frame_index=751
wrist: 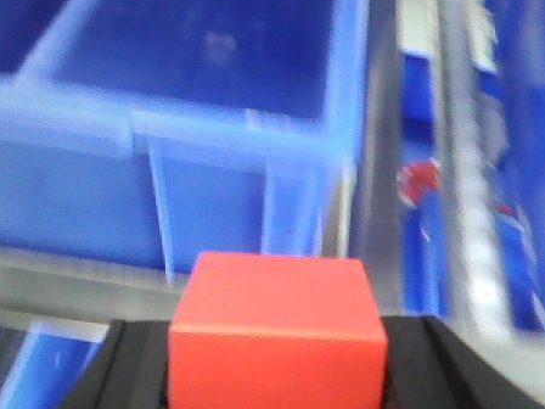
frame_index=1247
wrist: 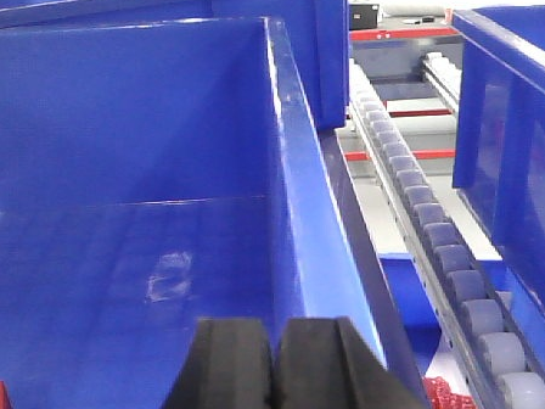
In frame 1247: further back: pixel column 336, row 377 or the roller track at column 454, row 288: the roller track at column 454, row 288
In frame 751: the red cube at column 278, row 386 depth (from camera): 9.5 cm
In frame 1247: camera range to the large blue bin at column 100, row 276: 46.9 cm
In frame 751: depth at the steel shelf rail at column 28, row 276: 44.3 cm
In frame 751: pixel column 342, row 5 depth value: 38.9 cm
